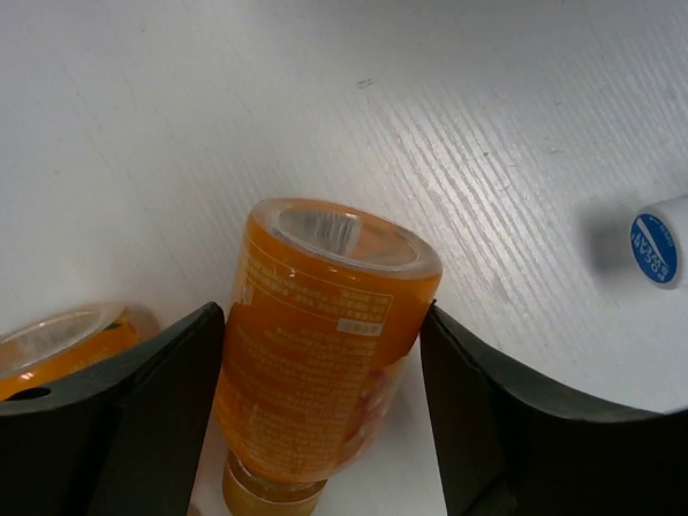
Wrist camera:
**Question:** Which is the more faraway one, the surface at (357, 416) or the surface at (246, 128)?
**Answer:** The surface at (246, 128).

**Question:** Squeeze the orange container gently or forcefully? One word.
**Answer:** Gently

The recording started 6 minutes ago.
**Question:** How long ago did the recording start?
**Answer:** 6 minutes ago

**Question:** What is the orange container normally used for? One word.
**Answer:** Storage

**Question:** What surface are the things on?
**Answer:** A pale, faintly lined surface

**Question:** Of the two, the surface at (85, 445) and the orange bottle located at (318, 362), which is closest to the camera?
**Answer:** The surface at (85, 445).

**Question:** how far between the orange bottle located at (318, 362) and the surface at (400, 361)
**Answer:** 1.1 inches.

